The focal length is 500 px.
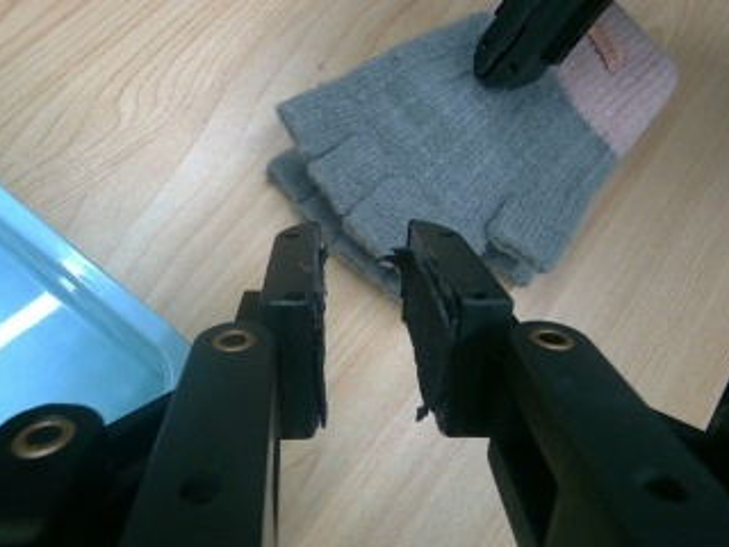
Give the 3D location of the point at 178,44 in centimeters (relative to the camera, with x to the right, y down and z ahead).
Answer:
(-8.5, -10.5, 21.9)

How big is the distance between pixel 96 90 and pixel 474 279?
19.3 cm

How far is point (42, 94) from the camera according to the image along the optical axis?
0.20 m

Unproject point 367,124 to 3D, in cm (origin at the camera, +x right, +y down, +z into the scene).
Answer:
(0.1, -5.8, 19.1)

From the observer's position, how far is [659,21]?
0.968 ft

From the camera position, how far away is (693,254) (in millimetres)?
247

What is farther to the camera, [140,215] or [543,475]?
[140,215]

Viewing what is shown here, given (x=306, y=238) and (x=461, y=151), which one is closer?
(x=306, y=238)

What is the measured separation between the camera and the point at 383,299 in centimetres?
20.3

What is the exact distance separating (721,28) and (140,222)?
342 mm

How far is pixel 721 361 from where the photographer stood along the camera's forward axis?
232 mm

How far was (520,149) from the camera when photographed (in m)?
0.20

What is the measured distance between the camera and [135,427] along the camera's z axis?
6.7 cm

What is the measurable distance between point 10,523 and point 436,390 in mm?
66

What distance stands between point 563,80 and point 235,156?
0.14 metres

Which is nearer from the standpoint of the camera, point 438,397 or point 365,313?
point 438,397

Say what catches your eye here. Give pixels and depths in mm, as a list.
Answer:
- glove (452, 147): 195 mm

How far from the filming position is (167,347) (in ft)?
0.33
